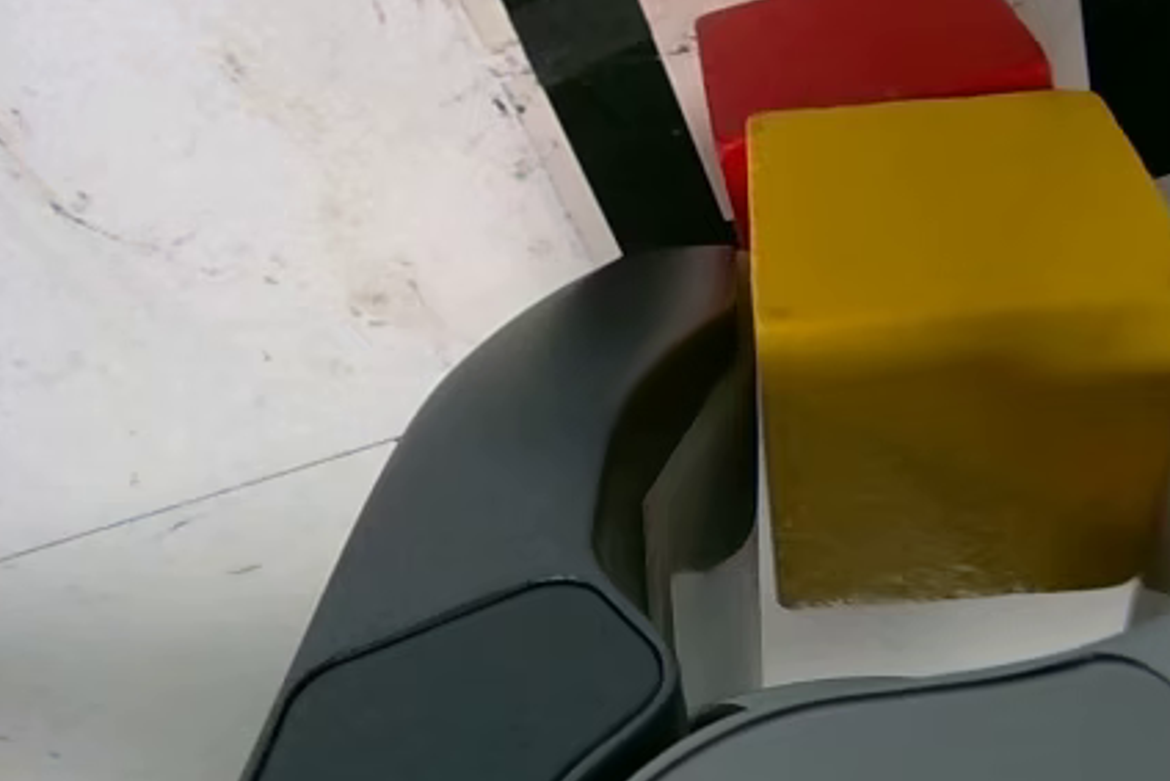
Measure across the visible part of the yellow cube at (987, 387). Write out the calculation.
Physical size ≈ 5.1 cm
Edge pixels: (965, 99), (1003, 594)
Apparent size = sqrt((1003 - 965)^2 + (594 - 99)^2) = 496 px
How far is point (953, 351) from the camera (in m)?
0.091
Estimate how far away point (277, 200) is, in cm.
16.9
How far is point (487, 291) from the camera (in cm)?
18.4
